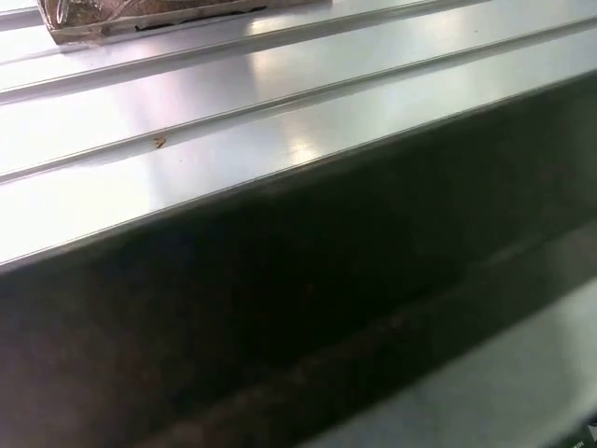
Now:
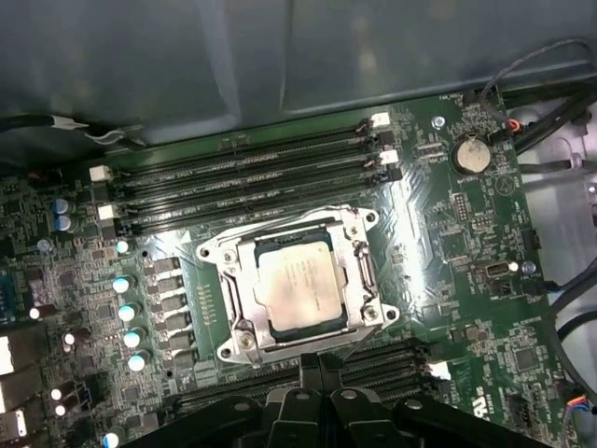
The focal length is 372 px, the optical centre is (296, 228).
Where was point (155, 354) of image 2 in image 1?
out of view
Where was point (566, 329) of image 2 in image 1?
out of view
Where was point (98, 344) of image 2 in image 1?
out of view
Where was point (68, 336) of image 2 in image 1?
out of view
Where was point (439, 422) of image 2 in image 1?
on the gripper
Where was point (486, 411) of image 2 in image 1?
out of view
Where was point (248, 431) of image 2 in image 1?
on the gripper
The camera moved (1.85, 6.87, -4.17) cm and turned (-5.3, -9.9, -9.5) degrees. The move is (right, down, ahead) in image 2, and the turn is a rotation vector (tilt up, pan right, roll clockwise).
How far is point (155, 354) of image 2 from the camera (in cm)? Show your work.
Same point in image 1: out of view, so can't triangulate
Depth by eye ≈ 19.8 cm
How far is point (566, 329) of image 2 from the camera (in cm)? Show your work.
Same point in image 1: out of view, so can't triangulate
Depth by eye ≈ 22.2 cm
